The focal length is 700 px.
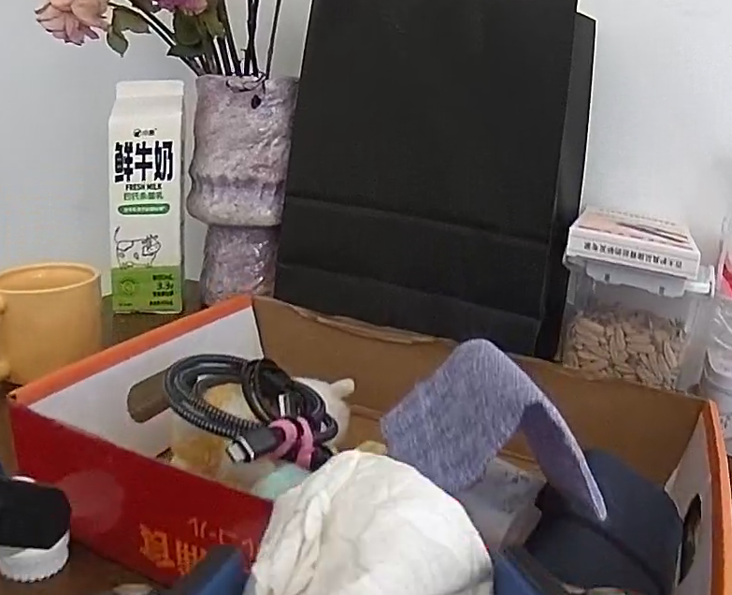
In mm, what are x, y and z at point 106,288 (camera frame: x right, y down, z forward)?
(-350, -19, 898)

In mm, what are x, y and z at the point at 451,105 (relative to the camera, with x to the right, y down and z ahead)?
(69, -160, 558)

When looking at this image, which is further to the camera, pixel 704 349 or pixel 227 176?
pixel 227 176

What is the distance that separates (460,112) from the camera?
0.55 metres

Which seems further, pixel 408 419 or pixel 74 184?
pixel 74 184

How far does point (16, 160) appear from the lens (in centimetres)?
98.2

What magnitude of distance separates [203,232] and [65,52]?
1.340ft

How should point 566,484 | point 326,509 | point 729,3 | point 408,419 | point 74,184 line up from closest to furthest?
point 326,509, point 566,484, point 408,419, point 729,3, point 74,184

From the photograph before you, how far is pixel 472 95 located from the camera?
54.7 cm

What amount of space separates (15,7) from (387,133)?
733mm

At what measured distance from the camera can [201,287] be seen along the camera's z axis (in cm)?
71.6

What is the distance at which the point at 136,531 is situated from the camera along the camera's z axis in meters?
0.28

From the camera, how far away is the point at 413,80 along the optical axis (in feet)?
1.88

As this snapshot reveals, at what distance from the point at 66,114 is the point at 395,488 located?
93.9cm

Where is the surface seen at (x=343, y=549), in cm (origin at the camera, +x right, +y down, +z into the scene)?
(-0.4, 4.8, 12.8)

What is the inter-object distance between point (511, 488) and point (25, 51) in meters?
0.97

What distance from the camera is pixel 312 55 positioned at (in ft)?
2.00

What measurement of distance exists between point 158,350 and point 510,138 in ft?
1.03

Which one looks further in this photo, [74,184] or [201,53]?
[74,184]

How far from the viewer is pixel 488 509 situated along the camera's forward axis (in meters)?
0.30

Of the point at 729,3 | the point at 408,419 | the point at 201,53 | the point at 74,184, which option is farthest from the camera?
the point at 74,184

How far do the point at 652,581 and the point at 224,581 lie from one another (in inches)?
8.83

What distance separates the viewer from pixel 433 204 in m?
0.58
